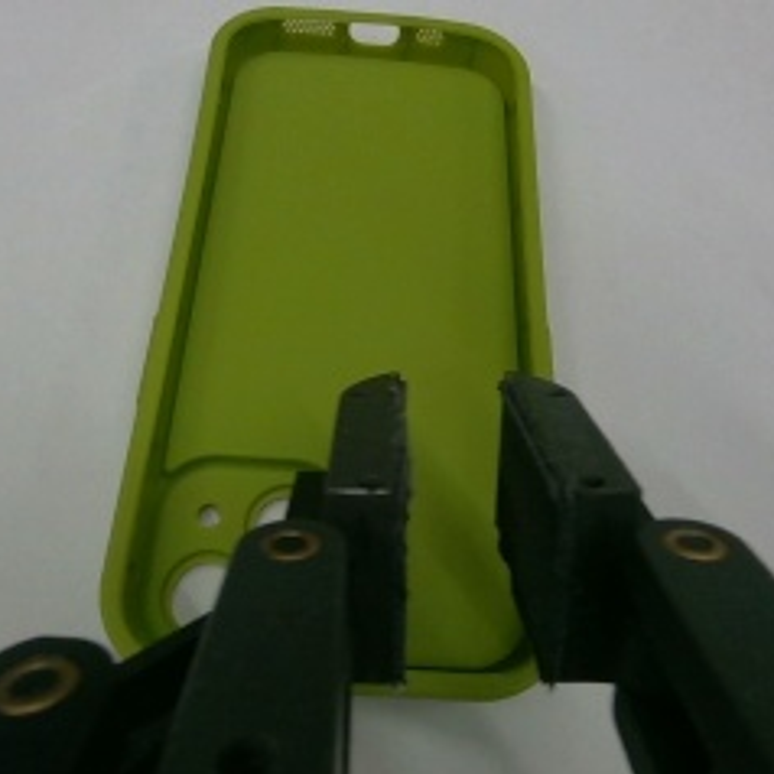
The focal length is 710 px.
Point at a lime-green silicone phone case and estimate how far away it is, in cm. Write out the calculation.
Location: (356, 258)
Edges: (158, 324), (549, 373)
Size in the image = √((549 − 158)² + (373 − 324)²) = 394 px
Real size ≈ 7.9 cm
Depth = focal length × real size ÷ size in the image = 710 × 7.9 ÷ 394 = 14.2 cm
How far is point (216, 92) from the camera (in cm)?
16.2
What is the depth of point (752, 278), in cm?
16.7
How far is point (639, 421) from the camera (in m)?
0.15
